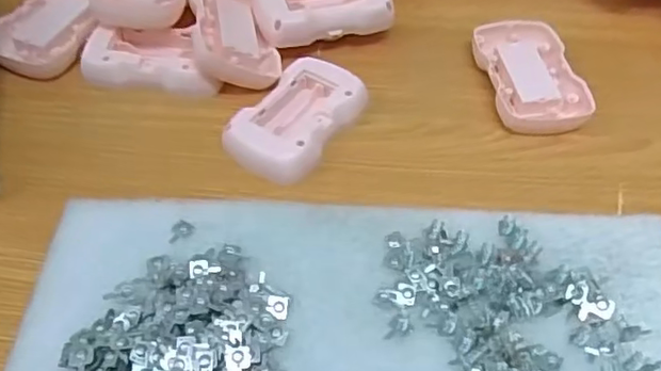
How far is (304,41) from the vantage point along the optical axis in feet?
1.341

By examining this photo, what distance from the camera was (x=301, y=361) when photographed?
282 mm

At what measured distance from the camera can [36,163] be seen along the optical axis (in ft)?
1.165

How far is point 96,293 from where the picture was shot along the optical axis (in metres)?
0.297

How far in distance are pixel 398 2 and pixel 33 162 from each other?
0.865ft

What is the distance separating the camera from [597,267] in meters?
0.317

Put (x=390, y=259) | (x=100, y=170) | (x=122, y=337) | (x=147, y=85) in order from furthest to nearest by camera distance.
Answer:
(x=147, y=85)
(x=100, y=170)
(x=390, y=259)
(x=122, y=337)

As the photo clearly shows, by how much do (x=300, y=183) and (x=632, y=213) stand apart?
17.9 cm

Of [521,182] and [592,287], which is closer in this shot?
[592,287]

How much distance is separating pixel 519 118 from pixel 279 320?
193 millimetres

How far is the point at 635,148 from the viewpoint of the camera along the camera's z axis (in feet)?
1.254

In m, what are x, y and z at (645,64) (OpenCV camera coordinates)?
(0.209, -0.080, 0.432)

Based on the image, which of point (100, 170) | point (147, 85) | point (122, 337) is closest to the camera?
point (122, 337)

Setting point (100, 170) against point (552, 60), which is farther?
point (552, 60)

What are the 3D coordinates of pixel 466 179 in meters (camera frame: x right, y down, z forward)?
(0.076, -0.003, 0.365)

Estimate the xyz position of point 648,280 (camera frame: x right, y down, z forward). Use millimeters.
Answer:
(153, 46, 313)

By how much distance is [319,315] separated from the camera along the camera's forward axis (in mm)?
295

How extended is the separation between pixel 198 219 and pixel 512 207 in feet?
0.550

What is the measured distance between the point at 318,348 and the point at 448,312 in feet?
0.202

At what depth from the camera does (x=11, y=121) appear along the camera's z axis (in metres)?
0.374

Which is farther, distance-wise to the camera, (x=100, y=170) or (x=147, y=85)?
(x=147, y=85)

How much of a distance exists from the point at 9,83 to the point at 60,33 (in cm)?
4.8

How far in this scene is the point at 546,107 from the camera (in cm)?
38.9
